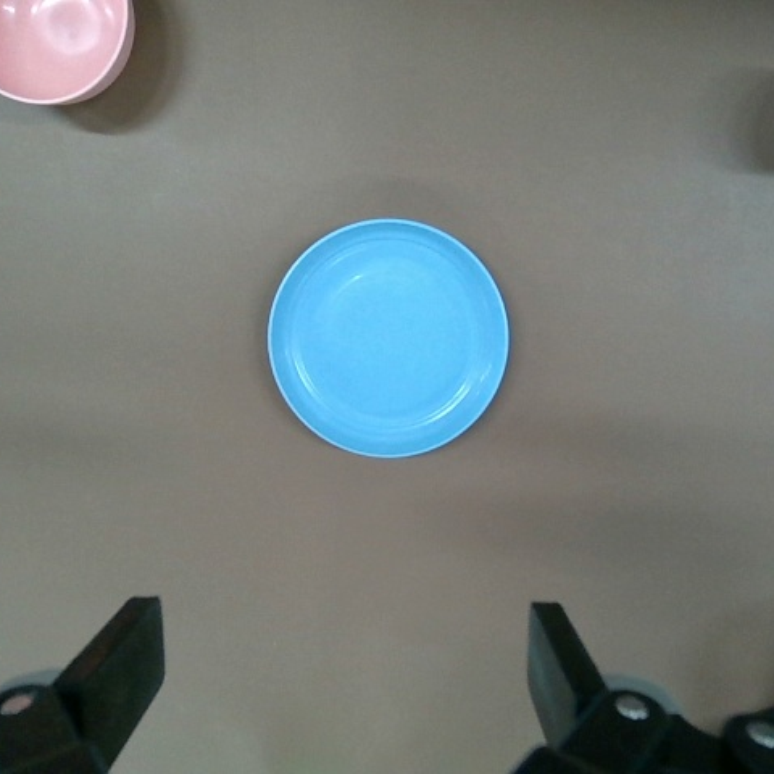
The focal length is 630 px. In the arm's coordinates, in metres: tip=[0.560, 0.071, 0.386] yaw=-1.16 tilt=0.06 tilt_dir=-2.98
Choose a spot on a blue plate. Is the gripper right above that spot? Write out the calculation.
Blue plate: at (386, 337)
Where the gripper would land: (382, 382)
Error right in the image ≈ 0.003 m
Error up in the image ≈ 0.038 m
Image right, in the arm's axes = (cos(yaw), sin(yaw)) = (cos(-1.16), sin(-1.16)) = (0.399, -0.917)
Image up, in the arm's axes = (-sin(yaw), cos(yaw)) = (0.917, 0.399)
Move = error right · image right + error up · image up = 0.003 · (0.399, -0.917) + 0.038 · (0.917, 0.399) = (0.036, 0.012) m
New position = tip + move = (0.560, 0.071) + (0.036, 0.012) = (0.596, 0.083) m
Length of the move = √(0.036² + 0.012²) = 0.038 m
Lined up (within 0.02 m)? 0.038 ≥ 0.02, so no
